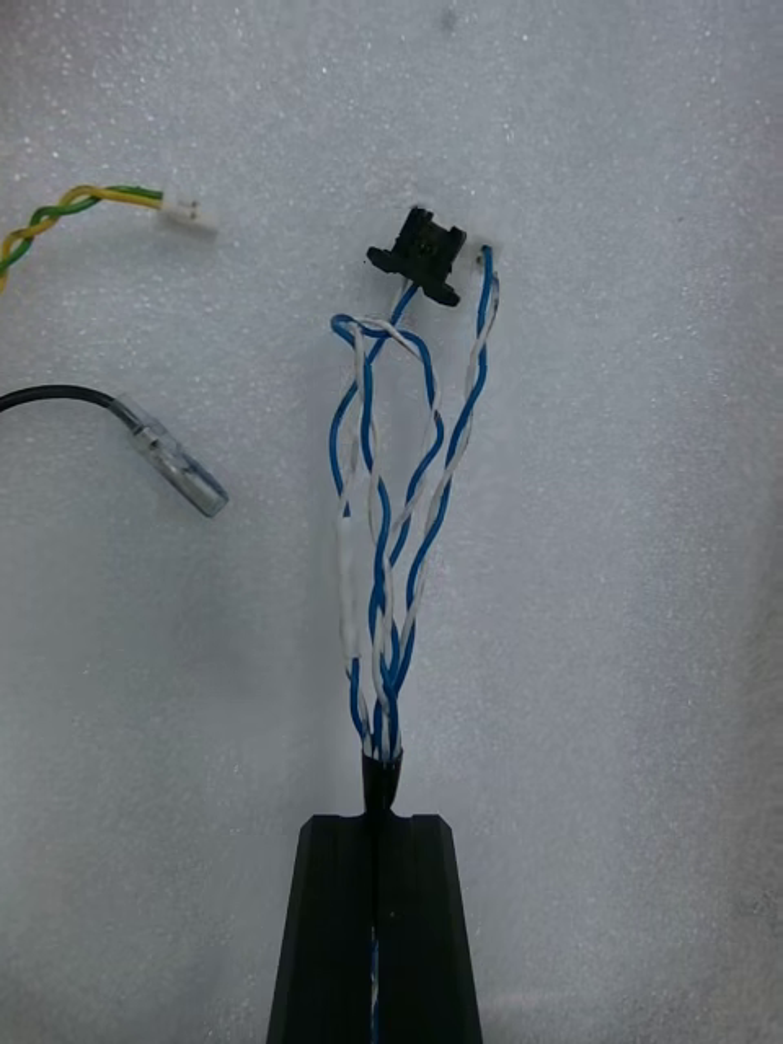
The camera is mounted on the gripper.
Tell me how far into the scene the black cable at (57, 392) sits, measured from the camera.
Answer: 9.7 cm
